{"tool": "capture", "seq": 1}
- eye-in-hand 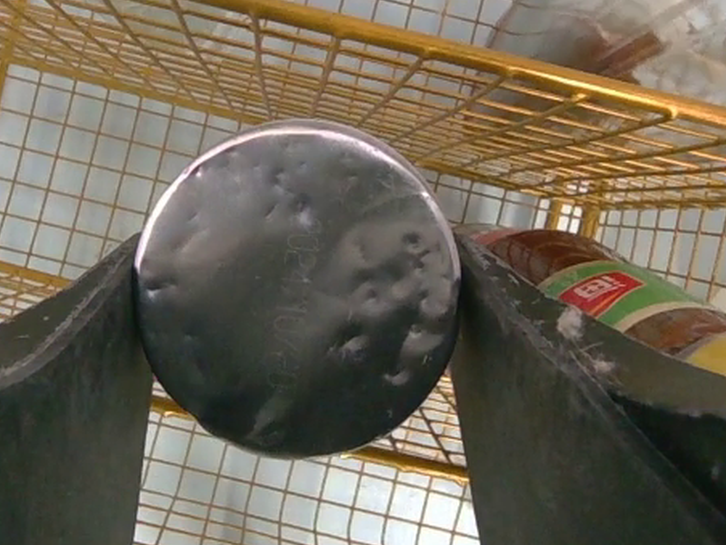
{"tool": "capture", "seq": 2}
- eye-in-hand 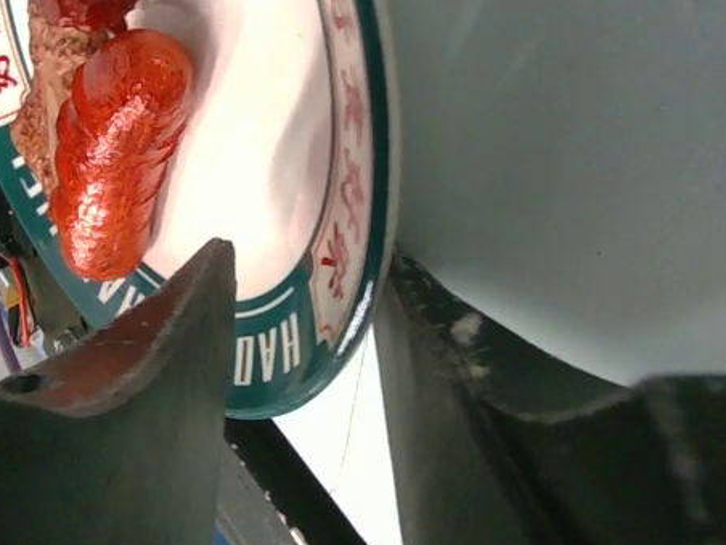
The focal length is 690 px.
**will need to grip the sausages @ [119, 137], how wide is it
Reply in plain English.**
Somewhere near 28 mm.

